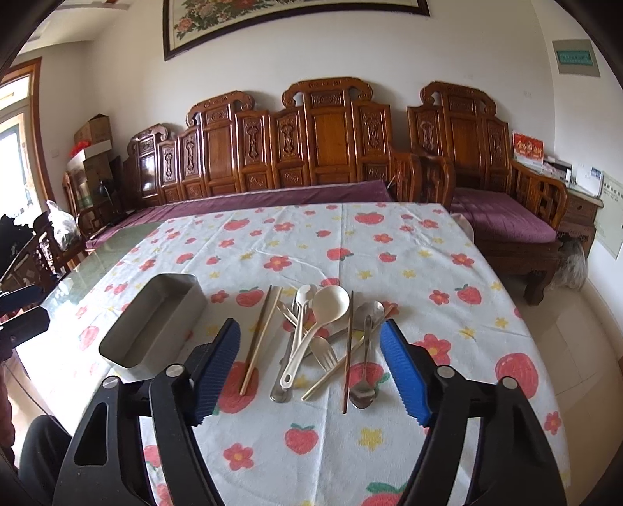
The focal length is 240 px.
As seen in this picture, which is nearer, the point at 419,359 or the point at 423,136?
the point at 419,359

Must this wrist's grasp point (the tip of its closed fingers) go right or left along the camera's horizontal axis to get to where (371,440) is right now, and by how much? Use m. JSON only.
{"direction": "right", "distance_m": 0.063}

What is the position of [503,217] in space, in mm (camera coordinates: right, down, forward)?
(800, -187, 743)

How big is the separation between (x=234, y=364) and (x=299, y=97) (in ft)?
4.60

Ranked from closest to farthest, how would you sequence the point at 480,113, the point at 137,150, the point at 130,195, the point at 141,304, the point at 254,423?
the point at 254,423 → the point at 141,304 → the point at 480,113 → the point at 137,150 → the point at 130,195

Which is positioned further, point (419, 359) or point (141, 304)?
point (141, 304)

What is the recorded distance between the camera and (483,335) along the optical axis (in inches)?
10.68

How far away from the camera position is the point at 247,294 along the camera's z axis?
1.359 feet

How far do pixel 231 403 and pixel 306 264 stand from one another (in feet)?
0.98

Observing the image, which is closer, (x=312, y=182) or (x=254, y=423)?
(x=254, y=423)

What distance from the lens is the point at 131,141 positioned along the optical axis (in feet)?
4.58

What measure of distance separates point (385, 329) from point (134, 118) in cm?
228.0

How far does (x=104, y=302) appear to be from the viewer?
429 millimetres

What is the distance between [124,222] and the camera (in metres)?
1.35

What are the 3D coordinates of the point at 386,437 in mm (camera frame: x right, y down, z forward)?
(80, 182, 192)

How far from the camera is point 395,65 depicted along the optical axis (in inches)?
38.30

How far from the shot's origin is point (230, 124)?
1271 mm

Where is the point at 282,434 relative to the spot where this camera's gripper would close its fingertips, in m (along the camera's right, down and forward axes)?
(-0.030, 0.149, 0.080)

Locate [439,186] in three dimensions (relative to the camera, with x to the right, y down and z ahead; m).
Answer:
(0.513, -0.303, 0.817)

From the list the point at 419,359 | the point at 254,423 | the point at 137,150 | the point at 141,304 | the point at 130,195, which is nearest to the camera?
the point at 419,359

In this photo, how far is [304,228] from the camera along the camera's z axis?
0.61 m

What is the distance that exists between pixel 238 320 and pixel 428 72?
1570 mm

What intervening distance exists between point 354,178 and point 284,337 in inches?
45.25

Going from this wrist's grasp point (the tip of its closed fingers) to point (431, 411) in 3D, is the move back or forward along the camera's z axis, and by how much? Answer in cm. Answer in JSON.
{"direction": "back", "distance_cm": 7.2}

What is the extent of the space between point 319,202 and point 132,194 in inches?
65.36

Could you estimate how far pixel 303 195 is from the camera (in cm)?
117.3

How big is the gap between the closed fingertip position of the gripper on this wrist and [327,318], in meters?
0.22
